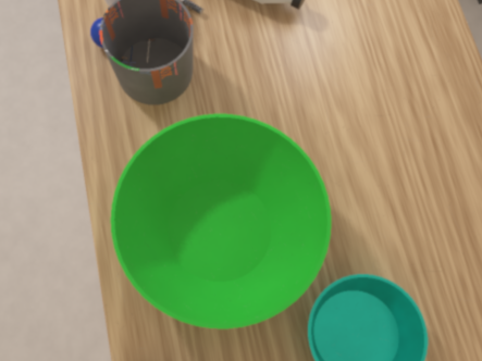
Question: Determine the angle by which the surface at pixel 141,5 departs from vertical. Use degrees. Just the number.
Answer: 2

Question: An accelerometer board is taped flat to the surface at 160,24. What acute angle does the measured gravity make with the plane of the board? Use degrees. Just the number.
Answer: 2

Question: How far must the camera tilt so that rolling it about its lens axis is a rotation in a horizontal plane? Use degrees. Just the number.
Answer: 18

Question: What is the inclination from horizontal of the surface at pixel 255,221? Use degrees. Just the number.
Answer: 0

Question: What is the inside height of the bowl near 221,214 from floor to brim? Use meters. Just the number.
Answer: 0.08

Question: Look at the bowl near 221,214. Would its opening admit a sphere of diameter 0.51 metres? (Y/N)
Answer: N

